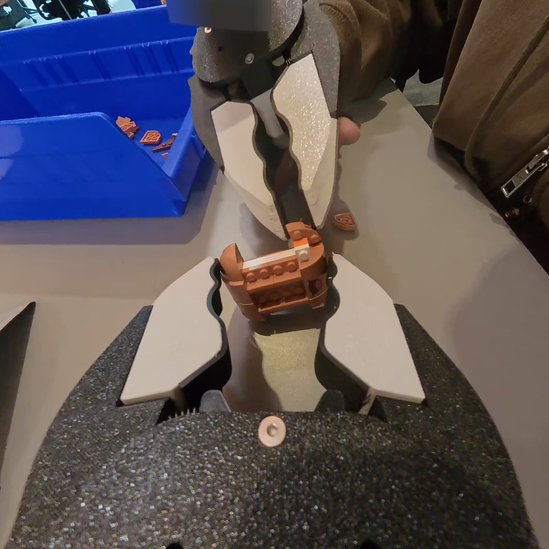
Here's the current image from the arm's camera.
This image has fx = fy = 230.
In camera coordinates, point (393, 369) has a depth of 0.07 meters.
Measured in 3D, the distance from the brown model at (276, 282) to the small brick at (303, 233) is 0.03 meters.
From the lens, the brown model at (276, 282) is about 0.13 meters away.
